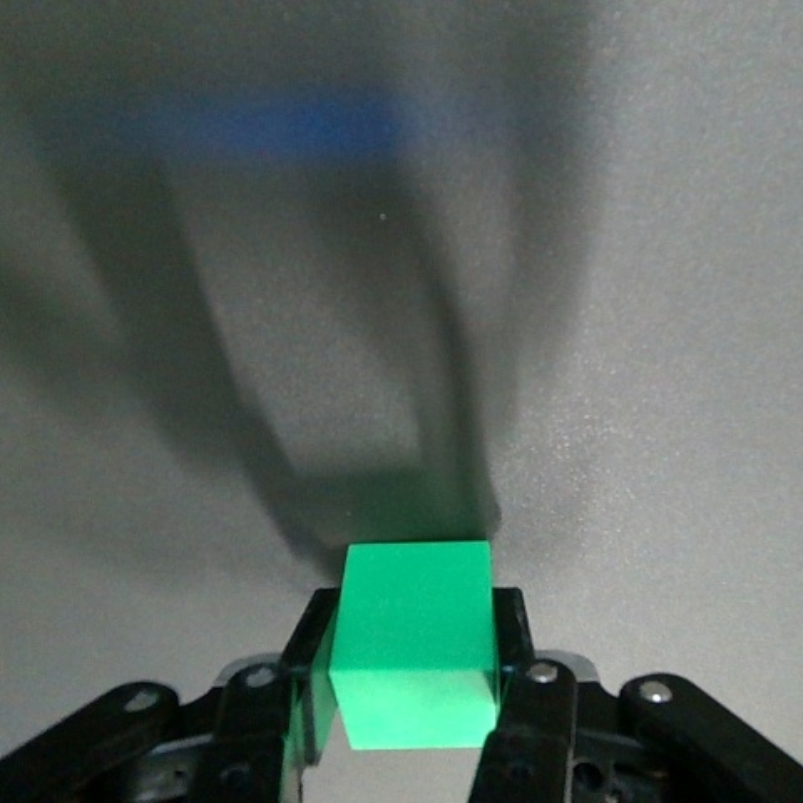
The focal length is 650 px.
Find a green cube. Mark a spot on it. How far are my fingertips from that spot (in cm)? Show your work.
Where the fingertips would meet: pixel (419, 653), depth ~ 16.4 cm
Green cube: pixel (410, 646), depth ~ 13.6 cm
Forward = object depth - fingertip depth = 13.6 - 16.4 = -2.8 cm
Right of the fingertips ~ 0.0 cm
Down from the fingertips ~ -1.2 cm
Straight-line distance = sqrt(forward**2 + right**2 + down**2) = sqrt((-2.8)**2 + 0.0**2 + (-1.2)**2) = 3.0 cm
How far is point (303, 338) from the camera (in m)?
0.122
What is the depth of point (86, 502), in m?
0.145
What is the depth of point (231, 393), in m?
0.129
